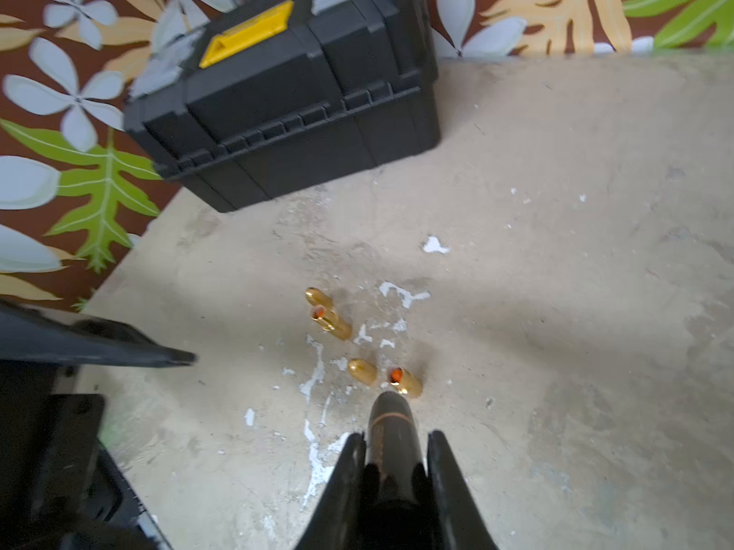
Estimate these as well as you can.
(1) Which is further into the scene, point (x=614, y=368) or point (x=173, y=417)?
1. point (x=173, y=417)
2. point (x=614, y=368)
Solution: 1
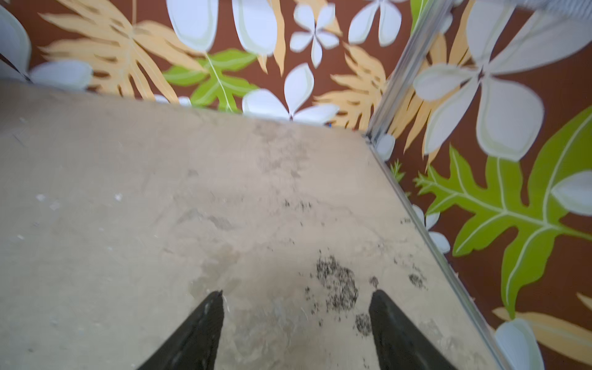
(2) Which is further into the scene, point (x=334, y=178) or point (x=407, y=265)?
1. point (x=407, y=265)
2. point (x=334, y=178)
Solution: 2
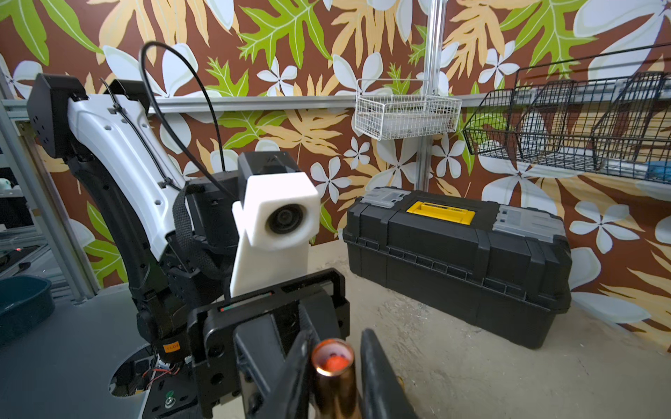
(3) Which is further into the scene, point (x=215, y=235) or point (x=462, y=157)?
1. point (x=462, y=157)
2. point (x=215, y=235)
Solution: 1
